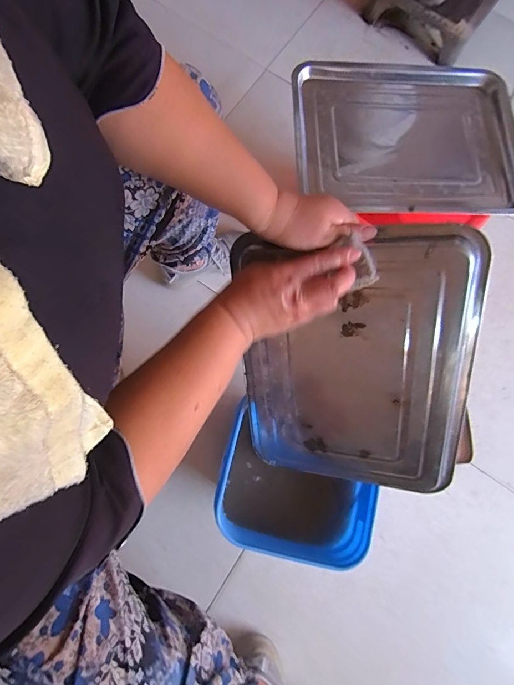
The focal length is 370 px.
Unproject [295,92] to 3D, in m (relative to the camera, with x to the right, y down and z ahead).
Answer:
(0.065, -0.428, 0.614)

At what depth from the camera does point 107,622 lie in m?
0.418

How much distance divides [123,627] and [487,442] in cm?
78.8

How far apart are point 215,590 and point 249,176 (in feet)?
2.465

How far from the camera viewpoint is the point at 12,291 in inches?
5.49

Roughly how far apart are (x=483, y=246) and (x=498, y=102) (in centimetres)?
46.4

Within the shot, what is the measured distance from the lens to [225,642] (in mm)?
607

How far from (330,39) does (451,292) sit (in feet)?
3.472

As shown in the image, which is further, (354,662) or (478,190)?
(354,662)

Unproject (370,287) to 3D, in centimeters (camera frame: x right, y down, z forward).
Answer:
(12.5, -6.4, 42.0)

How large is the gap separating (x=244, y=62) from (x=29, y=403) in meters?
1.167

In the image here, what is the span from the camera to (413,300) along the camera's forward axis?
16.17 inches

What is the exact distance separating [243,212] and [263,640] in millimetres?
778

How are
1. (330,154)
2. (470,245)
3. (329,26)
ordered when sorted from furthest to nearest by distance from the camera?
(329,26) → (330,154) → (470,245)

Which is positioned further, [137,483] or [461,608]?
[461,608]

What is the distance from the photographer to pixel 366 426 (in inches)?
20.43

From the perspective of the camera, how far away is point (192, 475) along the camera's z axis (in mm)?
772

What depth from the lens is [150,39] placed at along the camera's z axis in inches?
11.89

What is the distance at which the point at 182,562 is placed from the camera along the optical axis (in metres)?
0.752

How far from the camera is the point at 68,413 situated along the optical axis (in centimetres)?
17.4

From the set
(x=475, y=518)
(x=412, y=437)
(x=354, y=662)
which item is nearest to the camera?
(x=412, y=437)

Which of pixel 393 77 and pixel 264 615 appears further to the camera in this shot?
pixel 264 615

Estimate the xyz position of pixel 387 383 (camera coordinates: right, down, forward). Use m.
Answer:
(0.160, 0.048, 0.474)
